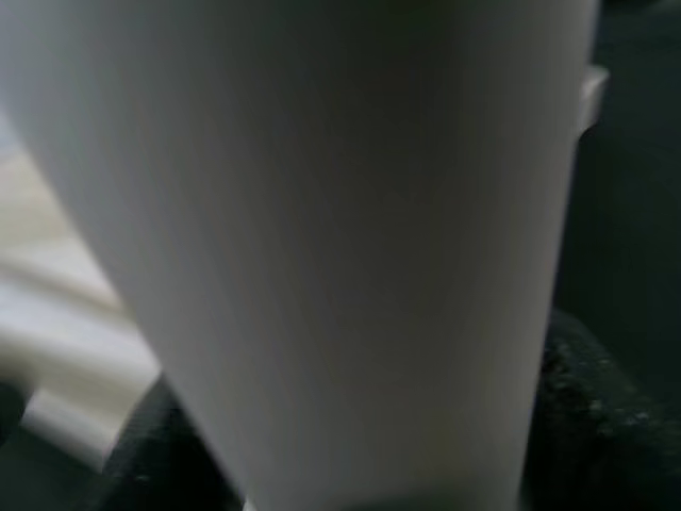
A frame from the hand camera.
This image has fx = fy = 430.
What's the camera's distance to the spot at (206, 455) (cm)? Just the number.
6.3
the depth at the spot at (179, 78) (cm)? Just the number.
3.8
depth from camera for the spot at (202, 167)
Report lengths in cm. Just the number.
4.2
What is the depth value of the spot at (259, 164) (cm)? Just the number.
4.2
